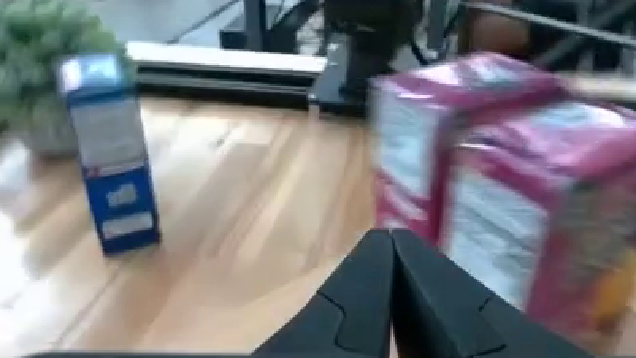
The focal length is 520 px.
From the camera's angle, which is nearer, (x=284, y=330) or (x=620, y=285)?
(x=284, y=330)

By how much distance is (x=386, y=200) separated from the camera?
0.790 feet

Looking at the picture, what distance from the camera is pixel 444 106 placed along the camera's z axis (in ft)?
0.638

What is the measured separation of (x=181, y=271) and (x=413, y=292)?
30.9 cm

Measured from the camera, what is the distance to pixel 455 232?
0.675 feet

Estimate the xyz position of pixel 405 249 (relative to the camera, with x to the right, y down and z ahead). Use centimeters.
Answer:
(1.6, 1.3, 9.2)

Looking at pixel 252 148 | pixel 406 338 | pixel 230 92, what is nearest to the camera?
pixel 406 338

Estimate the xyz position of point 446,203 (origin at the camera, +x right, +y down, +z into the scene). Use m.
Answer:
(0.052, 0.010, 0.206)

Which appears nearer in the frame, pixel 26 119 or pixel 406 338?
pixel 406 338

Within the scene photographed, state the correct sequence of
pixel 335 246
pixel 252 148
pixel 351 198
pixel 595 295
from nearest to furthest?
pixel 595 295, pixel 335 246, pixel 351 198, pixel 252 148

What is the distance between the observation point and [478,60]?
0.759 ft

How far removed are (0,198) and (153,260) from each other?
170 mm

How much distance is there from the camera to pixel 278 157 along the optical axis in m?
0.499

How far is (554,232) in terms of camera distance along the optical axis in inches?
6.41

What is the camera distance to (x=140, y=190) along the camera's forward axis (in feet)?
1.185

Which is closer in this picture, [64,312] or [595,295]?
[595,295]

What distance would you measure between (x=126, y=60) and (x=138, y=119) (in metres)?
0.182

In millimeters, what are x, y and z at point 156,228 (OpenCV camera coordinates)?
(-117, 36, 382)

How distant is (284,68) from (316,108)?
113 millimetres

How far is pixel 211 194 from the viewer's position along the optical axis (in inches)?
17.60

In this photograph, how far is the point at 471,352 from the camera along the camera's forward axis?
5.9 centimetres

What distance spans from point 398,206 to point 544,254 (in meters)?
0.075

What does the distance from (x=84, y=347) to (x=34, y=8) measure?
30.0 centimetres
